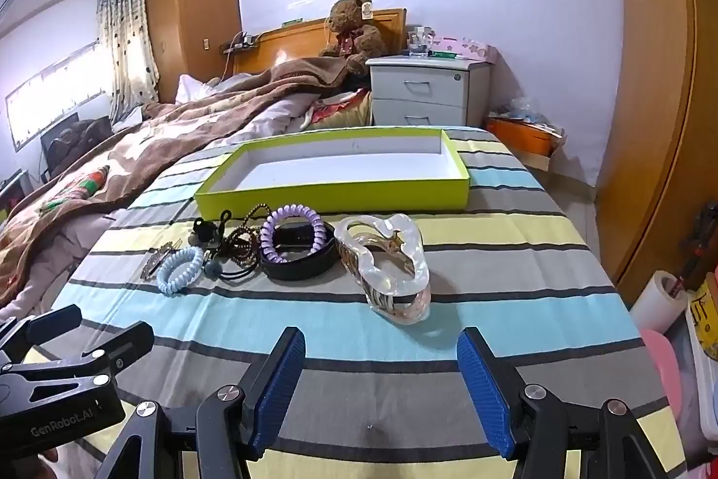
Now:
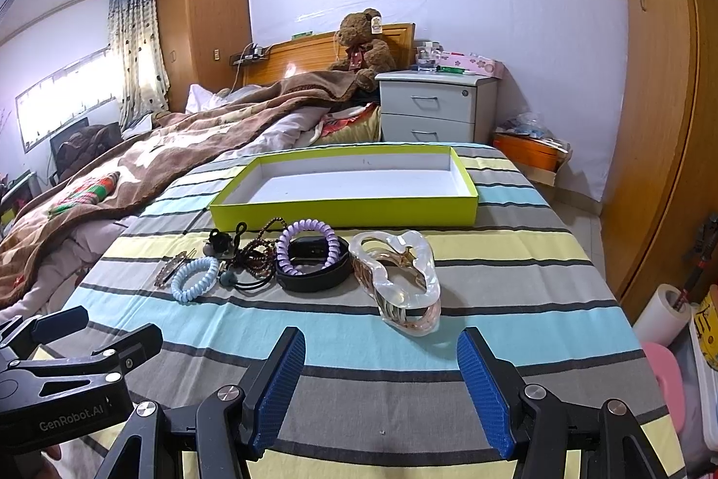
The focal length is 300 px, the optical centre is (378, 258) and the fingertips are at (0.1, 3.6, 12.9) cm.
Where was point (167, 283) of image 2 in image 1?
[153, 275]
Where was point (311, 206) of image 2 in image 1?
[298, 191]
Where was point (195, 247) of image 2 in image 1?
[181, 237]
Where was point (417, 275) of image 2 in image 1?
[405, 261]
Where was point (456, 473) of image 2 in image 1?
[450, 470]
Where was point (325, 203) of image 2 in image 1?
[313, 188]
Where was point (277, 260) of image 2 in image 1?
[261, 248]
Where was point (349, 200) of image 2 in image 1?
[337, 184]
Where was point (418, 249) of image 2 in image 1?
[406, 234]
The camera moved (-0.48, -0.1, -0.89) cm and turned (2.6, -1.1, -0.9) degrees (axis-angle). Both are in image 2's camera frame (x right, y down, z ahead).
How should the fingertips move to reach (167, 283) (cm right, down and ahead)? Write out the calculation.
Same point in image 1: (153, 275)
Lens distortion: too large to triangulate
Depth ≈ 23.8 cm
Right of the camera ≈ -20.6 cm
Down from the camera ≈ 2.5 cm
From the fingertips = (right, down, depth) - fingertips = (-20.6, 2.5, 23.8) - (0.1, 3.6, 12.9) = (-20.7, -1.1, 10.9) cm
If I closed now, would that point be between the fingertips? no
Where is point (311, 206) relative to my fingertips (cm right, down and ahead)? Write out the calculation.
Same point in image 1: (298, 191)
Lens distortion: small
Corrected for the turn = (298, 191) rotated by (-2.6, 1.1, 0.9) degrees = (306, 204)
Disparity in x = 306 - 311 = -5 px, too small to triangulate
Depth ≈ 27.5 cm
Right of the camera ≈ -6.3 cm
Down from the camera ≈ -4.9 cm
From the fingertips = (right, down, depth) - fingertips = (-6.3, -4.9, 27.5) - (0.1, 3.6, 12.9) = (-6.4, -8.5, 14.6) cm
If I closed now, would that point be between the fingertips? no
